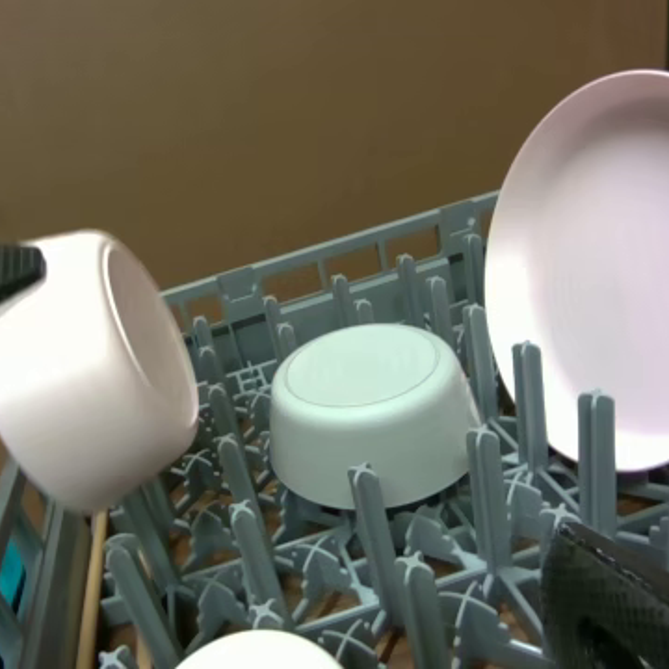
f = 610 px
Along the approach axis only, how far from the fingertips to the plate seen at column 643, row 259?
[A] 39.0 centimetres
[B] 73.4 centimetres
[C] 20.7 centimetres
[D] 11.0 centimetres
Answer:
[C] 20.7 centimetres
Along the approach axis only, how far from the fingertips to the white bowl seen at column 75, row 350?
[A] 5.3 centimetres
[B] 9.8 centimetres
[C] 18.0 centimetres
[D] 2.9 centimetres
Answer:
[B] 9.8 centimetres
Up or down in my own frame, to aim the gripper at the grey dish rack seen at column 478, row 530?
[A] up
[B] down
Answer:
[B] down
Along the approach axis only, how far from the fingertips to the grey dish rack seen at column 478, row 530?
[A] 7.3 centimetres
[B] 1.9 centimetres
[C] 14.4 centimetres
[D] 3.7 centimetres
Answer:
[C] 14.4 centimetres
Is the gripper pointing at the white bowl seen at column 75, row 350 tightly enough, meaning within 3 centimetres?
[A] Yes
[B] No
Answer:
[B] No
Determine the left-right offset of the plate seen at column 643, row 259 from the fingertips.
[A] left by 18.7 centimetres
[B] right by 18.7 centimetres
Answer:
[B] right by 18.7 centimetres
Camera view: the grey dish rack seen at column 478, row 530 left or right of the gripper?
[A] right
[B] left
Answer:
[A] right
